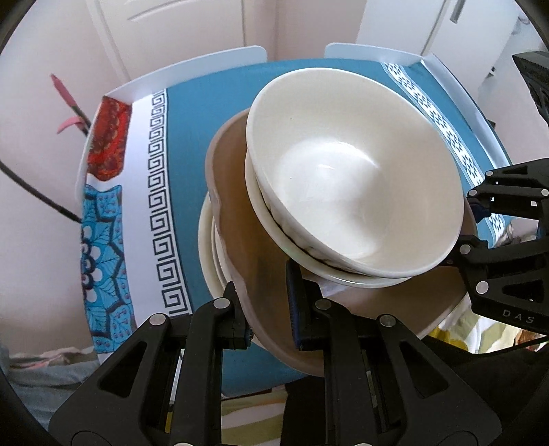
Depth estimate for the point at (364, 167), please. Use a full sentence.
Measured from the camera, the point at (364, 167) is 146 mm away.
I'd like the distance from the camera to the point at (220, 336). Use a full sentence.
From the viewpoint of this photo, the point at (220, 336) is 66 mm away.
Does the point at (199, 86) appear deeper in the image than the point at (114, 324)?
Yes
